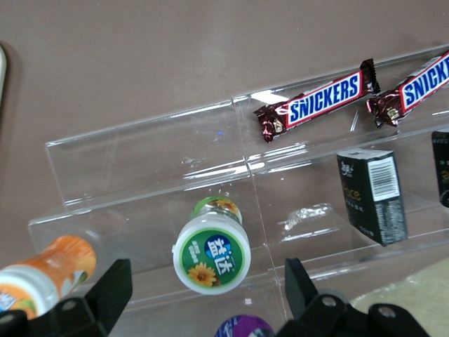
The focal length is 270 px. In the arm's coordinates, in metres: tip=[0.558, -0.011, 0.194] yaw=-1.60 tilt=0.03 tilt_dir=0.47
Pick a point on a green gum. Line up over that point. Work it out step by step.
Green gum: at (212, 255)
Where the gripper would land: (214, 242)
Gap right in the image: about -0.002 m
Gap up in the image: about -0.010 m
Image right, in the arm's axes = (cos(yaw), sin(yaw)) = (cos(-1.60), sin(-1.60)) = (-0.029, -1.000)
Image up, in the arm's axes = (-sin(yaw), cos(yaw)) = (1.000, -0.029)
Move = gap right * image right + gap up * image up = -0.002 * (-0.029, -1.000) + (-0.010) * (1.000, -0.029) = (-0.010, 0.002) m
Goal = tip + move = (0.558, -0.011) + (-0.010, 0.002) = (0.548, -0.009) m
Distance to move = sqrt((-0.010)^2 + 0.002^2) = 0.010 m
Lined up to begin with (within 0.02 m)? 0.010 < 0.02, so yes
